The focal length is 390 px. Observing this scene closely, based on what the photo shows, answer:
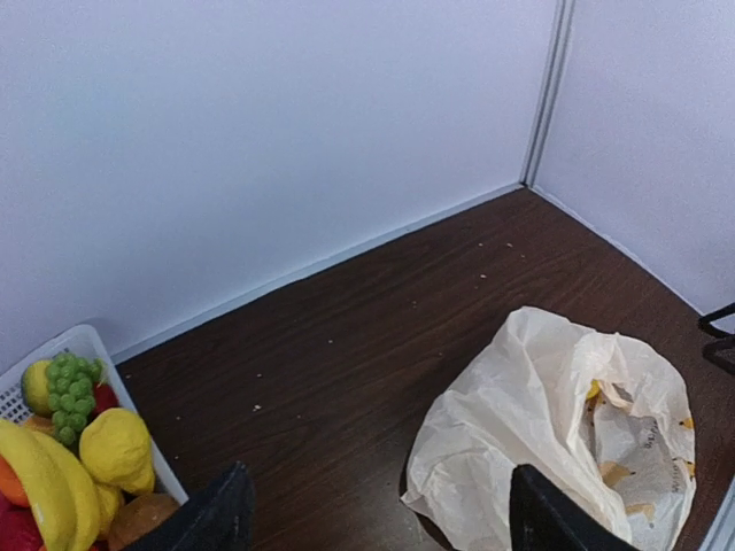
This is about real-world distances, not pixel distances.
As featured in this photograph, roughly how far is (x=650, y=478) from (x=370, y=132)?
1.993 feet

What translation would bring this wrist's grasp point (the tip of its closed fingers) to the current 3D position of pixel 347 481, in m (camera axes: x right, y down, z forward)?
(-0.035, 0.167, 0.306)

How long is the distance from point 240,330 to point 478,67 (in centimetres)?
60.3

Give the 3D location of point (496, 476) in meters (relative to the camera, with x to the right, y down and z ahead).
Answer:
(0.100, 0.160, 0.288)

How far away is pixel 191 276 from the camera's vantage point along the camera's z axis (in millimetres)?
528

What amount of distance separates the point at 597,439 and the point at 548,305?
0.797 ft

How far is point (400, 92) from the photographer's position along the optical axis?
1.813 ft

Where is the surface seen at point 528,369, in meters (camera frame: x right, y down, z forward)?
(0.155, 0.084, 0.371)

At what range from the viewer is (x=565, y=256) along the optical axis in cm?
68.7

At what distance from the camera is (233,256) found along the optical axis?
55.6 cm

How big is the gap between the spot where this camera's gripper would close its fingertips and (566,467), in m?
0.24

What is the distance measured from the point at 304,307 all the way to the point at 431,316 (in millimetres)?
192

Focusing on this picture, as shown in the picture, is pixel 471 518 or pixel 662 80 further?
pixel 662 80

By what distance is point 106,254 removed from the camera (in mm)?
423

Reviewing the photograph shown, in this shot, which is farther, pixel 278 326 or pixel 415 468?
pixel 278 326

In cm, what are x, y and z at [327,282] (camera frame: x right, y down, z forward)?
(-8.0, -0.6, 62.2)

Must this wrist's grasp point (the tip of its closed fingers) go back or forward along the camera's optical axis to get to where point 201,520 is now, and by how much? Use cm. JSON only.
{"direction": "back", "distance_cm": 2.9}

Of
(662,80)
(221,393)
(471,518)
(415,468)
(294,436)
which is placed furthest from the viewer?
(662,80)

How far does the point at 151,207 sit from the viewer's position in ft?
1.41

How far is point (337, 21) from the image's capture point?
0.42 metres

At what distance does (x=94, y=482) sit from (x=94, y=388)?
0.15m

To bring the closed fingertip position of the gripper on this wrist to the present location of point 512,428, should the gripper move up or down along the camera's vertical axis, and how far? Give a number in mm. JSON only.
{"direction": "down", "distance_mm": 73}

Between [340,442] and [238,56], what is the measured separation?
477 millimetres

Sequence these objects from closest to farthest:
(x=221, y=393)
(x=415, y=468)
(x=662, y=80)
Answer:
(x=415, y=468), (x=221, y=393), (x=662, y=80)

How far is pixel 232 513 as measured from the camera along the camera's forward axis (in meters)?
0.08

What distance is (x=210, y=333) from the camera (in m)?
0.54

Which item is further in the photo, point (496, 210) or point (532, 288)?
point (496, 210)
